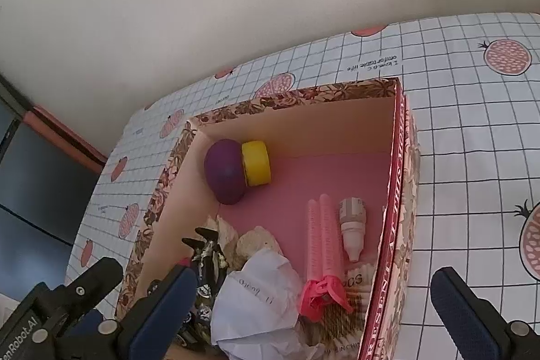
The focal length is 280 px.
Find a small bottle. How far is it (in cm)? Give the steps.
Location: (353, 216)
Edges: (352, 197), (352, 262)
Span in the image = 262 - 197 = 65 px
Actual span ≈ 5.0 cm
Depth = focal length * actual span / span in the image = 280 * 5.0 / 65 = 21.5 cm
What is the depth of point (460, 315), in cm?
7.2
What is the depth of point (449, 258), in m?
0.182
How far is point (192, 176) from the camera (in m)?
0.281
